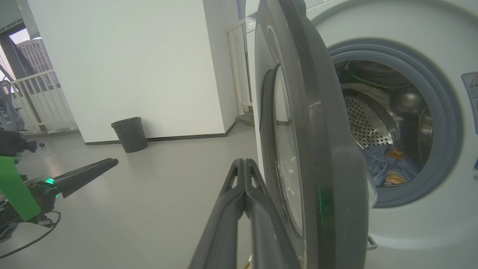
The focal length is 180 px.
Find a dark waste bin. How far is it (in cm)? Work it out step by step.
Location: (129, 132)
Endpoints: (119, 138), (143, 131)
Apparent size = sqrt((143 - 119)^2 + (138 - 131)^2) = 25 px
Physical size: about 22.0 cm
Distance from the camera = focal length * physical size / apparent size = 180 * 22.0 / 25 = 158.4 cm
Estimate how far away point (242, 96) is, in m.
2.049
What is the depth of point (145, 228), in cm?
90.3
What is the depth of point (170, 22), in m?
1.443
